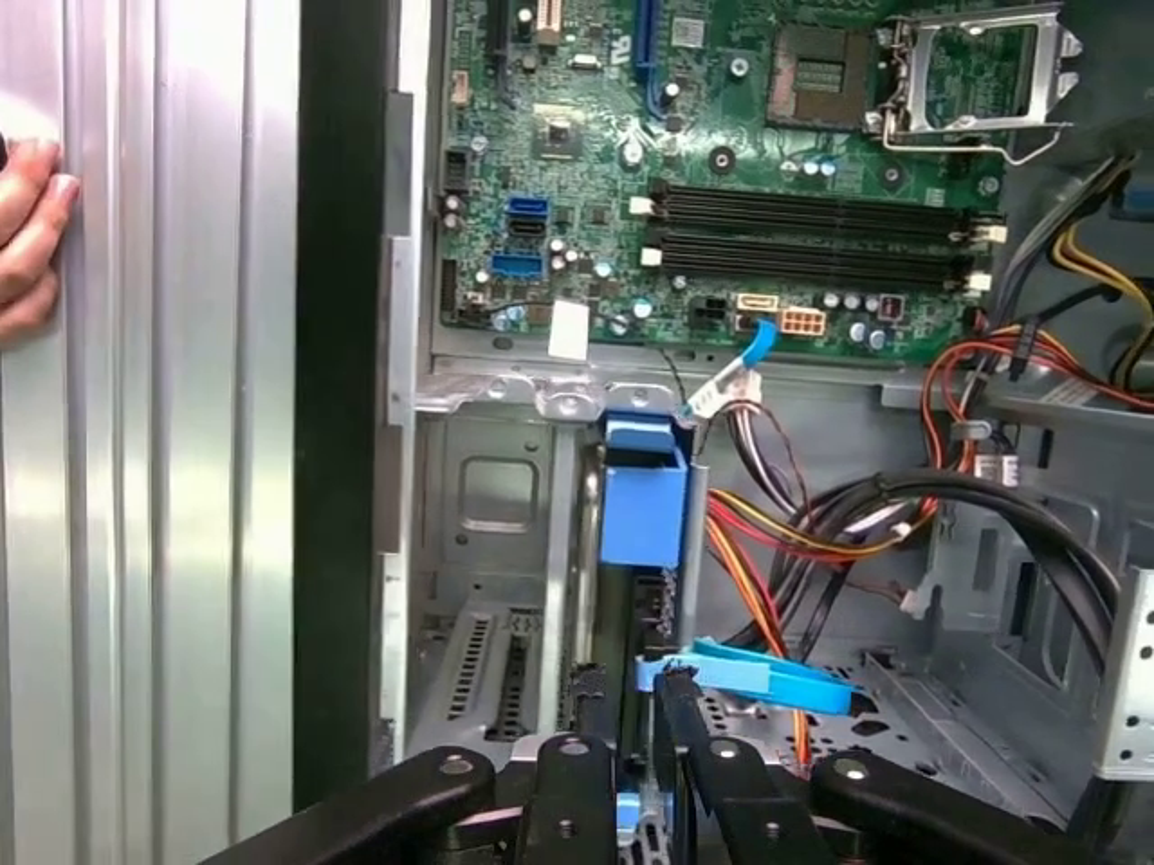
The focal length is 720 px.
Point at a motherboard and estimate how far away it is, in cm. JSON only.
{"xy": [671, 166], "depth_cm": 31.2}
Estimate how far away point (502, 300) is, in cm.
31.9
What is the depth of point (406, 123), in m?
0.163
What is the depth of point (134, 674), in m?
0.359
